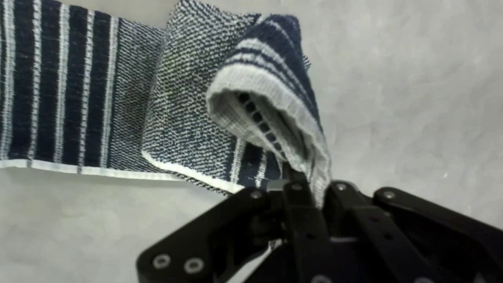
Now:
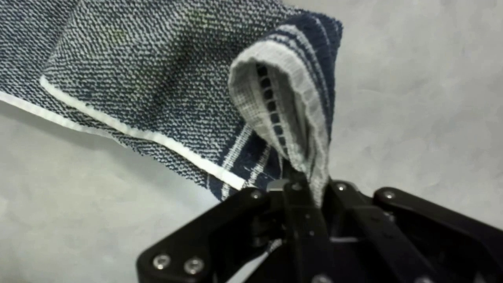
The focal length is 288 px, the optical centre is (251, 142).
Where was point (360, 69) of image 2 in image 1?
[412, 74]
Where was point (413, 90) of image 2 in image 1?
[453, 76]
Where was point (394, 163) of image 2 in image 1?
[446, 134]
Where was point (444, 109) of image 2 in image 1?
[477, 82]
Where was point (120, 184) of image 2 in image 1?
hidden
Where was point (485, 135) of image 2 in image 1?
out of view
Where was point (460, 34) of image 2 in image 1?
[482, 22]
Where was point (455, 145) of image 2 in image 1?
[489, 105]
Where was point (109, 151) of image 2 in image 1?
hidden
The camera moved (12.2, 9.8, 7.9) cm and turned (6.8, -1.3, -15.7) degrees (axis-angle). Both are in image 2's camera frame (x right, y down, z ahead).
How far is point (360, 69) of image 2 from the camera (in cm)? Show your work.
Same point in image 1: (412, 74)
Lens distortion: small
With the camera's turn undone = (412, 74) rotated by (-6.8, 1.3, 15.7) degrees = (427, 155)
Disparity in y = 155 - 69 = 86 px
Pixels from centre = 155 - 142 = 13 px
Depth = (focal length * move down - pixels from centre * move ahead) / disparity = (288 * 9.8 - 13 * 7.9) / 86 = (2822.4 - 102.7) / 86 = 2719.7 / 86 = 31.6 cm
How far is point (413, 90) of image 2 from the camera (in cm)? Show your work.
Same point in image 1: (453, 76)
Lens distortion: small
With the camera's turn undone = (453, 76) rotated by (-6.8, 1.3, 15.7) degrees = (467, 168)
Disparity in y = 168 - 90 = 78 px
Pixels from centre = 168 - 142 = 26 px
Depth = (focal length * move down - pixels from centre * move ahead) / disparity = (288 * 9.8 - 26 * 7.9) / 78 = (2822.4 - 205.4) / 78 = 2617 / 78 = 33.6 cm
